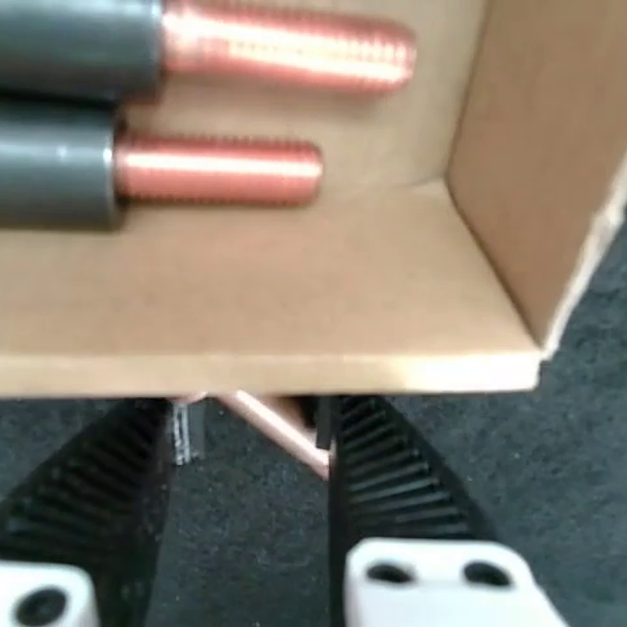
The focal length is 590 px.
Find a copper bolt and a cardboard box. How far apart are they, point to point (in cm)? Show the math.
Copper bolt: pixel (348, 52), depth ≈ 9.8 cm
Cardboard box: pixel (438, 267), depth ≈ 10.7 cm
Difference in the image plane ≈ 3.9 cm
Depth difference = 10.7 − 9.8 = 0.9 cm
Straight-line distance = √(difference in the image plane² + depth difference²) = √(3.9² + 0.9²) = 4.0 cm
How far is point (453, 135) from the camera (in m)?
0.118
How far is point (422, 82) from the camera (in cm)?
11.1
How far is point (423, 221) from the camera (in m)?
0.116
